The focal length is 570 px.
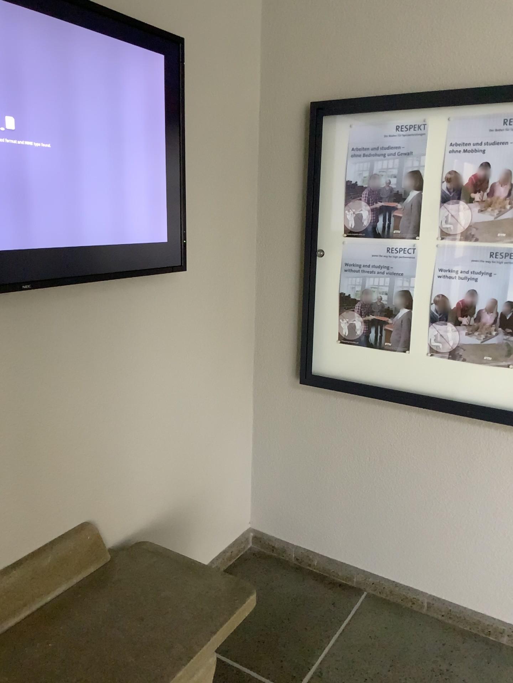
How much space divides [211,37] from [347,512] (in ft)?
6.47

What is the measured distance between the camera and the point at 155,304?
1.99m

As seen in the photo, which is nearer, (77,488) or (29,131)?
(29,131)

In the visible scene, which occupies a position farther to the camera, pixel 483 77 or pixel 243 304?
pixel 243 304

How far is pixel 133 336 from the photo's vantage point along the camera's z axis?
192 cm

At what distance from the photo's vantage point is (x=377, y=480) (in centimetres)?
237

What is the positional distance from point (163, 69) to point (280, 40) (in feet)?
2.41

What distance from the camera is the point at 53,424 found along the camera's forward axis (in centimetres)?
168

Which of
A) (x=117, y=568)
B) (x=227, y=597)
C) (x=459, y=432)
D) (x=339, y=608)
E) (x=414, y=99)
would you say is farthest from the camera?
(x=339, y=608)

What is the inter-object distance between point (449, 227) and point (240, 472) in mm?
1412

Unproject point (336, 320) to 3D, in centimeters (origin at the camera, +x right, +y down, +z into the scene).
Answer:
(33, -6, 233)

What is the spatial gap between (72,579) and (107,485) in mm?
300

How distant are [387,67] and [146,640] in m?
2.01

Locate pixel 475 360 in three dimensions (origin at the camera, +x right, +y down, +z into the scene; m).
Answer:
(0.79, 0.09, 2.05)

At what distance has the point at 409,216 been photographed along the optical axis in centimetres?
210

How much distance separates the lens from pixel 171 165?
1.87m

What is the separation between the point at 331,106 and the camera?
2121 mm

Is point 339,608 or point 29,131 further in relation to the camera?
point 339,608

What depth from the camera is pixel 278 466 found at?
2.63 meters

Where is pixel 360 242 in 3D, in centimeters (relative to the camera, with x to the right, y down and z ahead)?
(41, -36, 222)

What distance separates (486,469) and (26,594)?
161cm

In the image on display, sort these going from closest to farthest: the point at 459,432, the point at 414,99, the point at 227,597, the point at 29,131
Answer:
the point at 29,131
the point at 227,597
the point at 414,99
the point at 459,432

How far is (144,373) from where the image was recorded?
1990 mm
